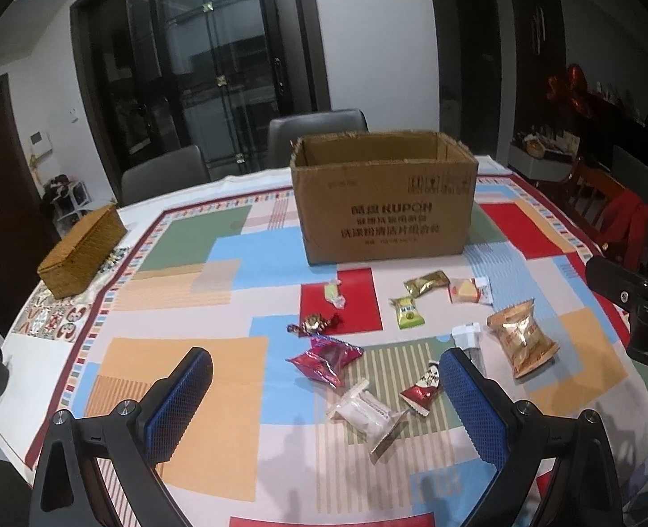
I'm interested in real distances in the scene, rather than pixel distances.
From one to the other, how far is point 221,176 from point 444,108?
2.90m

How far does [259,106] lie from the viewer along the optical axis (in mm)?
1359

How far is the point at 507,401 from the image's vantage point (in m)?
0.06

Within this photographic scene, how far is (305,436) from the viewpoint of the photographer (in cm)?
21.7

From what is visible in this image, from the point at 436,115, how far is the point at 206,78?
4.313 feet

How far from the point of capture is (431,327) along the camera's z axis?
0.29 m

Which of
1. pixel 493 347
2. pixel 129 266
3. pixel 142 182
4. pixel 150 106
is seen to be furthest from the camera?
pixel 150 106

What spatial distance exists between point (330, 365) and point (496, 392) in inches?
7.27

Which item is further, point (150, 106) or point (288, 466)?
point (150, 106)

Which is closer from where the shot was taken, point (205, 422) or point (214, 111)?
point (205, 422)

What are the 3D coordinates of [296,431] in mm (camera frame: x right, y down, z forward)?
(-26, 156, 222)

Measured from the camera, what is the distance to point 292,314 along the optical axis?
33.4cm

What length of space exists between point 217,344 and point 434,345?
25.5 centimetres

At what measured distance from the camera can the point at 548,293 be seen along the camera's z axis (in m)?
0.29

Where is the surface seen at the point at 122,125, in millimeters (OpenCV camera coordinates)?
(-1496, -1040, 1453)

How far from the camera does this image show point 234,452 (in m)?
0.21

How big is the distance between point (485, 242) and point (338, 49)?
4.066 ft

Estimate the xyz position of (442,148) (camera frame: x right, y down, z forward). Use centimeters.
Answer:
(19.0, -18.5, 38.7)

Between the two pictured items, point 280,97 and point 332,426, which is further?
point 280,97

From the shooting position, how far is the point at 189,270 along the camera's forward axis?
43.7 centimetres

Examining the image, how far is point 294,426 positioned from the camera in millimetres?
226

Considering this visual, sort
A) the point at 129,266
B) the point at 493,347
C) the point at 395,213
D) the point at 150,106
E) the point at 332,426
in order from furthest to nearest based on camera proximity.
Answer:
the point at 150,106 > the point at 129,266 > the point at 395,213 > the point at 493,347 > the point at 332,426

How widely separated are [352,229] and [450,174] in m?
0.14
